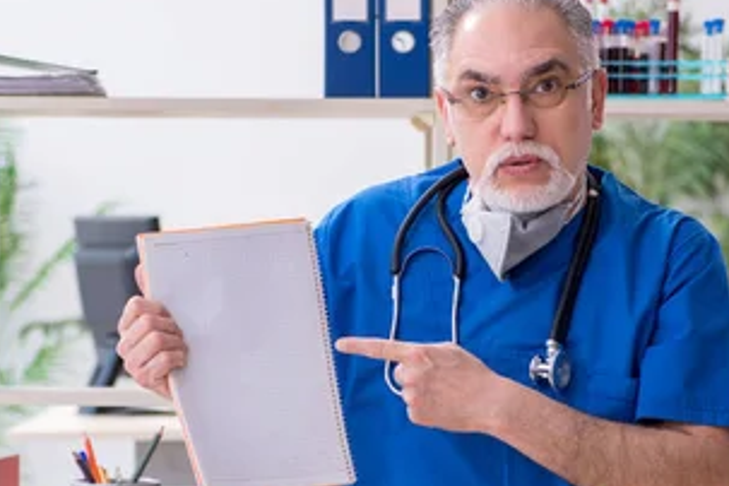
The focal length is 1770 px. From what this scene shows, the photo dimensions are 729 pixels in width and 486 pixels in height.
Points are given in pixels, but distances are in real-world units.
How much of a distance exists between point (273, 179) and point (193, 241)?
3.75 m

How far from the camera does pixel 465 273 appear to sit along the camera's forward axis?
2.18 m

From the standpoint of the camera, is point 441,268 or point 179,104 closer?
point 441,268

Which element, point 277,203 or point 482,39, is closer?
point 482,39

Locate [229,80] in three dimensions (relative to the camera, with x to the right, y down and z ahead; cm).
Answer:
(-42, -50, 550)

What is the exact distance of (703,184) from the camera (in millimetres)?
5230

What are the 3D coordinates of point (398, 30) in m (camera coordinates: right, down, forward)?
(0.06, -0.37, 3.05)

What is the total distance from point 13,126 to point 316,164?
0.93 m

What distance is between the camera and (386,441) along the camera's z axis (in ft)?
7.09

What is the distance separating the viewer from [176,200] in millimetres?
5486

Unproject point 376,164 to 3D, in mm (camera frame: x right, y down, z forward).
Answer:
(38, -245, 5536)

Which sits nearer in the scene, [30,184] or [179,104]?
[179,104]

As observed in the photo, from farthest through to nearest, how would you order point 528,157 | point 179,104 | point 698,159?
1. point 698,159
2. point 179,104
3. point 528,157

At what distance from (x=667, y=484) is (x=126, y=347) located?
0.64 meters

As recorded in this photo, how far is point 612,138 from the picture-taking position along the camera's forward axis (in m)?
5.24

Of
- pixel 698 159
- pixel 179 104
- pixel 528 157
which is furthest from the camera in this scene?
pixel 698 159

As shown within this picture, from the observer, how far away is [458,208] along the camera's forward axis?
2247mm

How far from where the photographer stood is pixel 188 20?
18.0 feet

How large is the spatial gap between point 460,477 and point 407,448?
75 mm

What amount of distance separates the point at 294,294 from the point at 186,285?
0.11 meters

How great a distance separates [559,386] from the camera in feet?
6.90

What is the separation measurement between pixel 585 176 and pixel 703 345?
11.3 inches

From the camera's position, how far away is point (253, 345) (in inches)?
70.7
